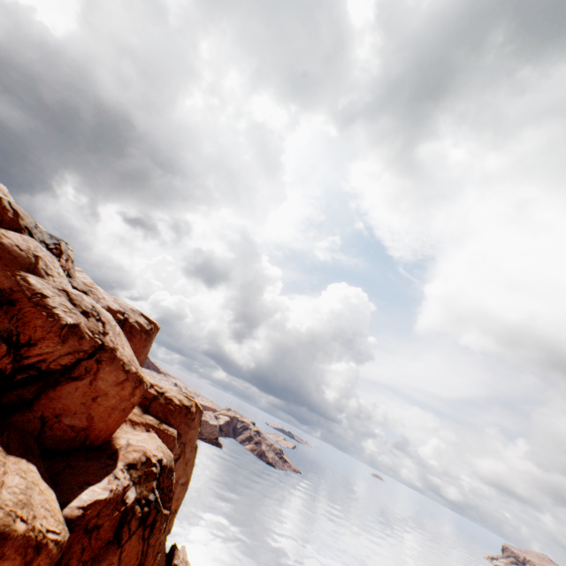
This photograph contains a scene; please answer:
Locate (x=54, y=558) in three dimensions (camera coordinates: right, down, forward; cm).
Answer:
(-1376, 1658, 1703)

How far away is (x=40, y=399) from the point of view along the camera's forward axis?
2456cm

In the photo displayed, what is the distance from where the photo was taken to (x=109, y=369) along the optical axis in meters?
28.6

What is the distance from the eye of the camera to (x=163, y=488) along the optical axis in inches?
1188

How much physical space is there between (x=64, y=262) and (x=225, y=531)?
58.4 metres

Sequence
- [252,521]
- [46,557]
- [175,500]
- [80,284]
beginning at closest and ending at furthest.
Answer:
[46,557] → [80,284] → [175,500] → [252,521]

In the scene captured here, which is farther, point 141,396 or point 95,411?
point 141,396

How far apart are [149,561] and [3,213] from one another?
3542 centimetres

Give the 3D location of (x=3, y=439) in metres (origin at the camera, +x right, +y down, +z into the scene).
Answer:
(-18.07, 10.11, 18.33)

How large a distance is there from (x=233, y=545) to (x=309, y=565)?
18.5 m

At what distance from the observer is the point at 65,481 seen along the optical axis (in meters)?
23.1

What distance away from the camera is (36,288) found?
24562 mm

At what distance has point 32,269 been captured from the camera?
25.8 m

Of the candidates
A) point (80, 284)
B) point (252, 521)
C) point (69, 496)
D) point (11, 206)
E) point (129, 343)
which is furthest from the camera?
point (252, 521)

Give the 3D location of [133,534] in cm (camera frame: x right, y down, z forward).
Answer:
(-1280, 2148, 2416)

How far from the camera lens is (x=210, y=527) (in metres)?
54.8

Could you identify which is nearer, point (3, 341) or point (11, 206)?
point (3, 341)

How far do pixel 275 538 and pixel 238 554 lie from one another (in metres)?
16.6

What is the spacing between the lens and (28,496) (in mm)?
17250

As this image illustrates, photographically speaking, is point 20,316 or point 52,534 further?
point 20,316

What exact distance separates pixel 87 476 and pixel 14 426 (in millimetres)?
7366

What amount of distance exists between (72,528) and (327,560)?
69382 millimetres

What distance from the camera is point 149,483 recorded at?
90.2ft
